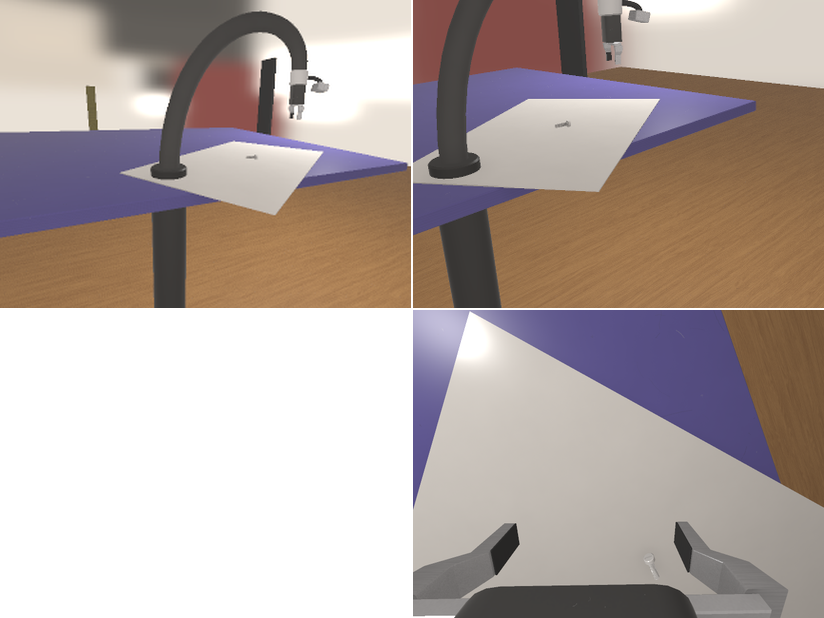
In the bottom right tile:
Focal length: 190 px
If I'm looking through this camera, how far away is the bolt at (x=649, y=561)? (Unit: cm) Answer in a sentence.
Its depth is about 24.9 centimeters.
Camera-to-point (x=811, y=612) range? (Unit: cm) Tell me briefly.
About 30.7 centimeters from the camera.
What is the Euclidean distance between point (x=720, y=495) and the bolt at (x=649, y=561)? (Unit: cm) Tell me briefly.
Roughly 12.7 centimeters in a straight line.
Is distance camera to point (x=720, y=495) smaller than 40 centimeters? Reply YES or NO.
YES.
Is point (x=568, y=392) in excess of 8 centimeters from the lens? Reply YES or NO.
YES.
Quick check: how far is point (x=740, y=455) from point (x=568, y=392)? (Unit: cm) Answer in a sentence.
They're about 21.9 centimeters apart.
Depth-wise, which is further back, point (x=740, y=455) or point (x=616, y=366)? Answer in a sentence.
I'd go with point (x=740, y=455).
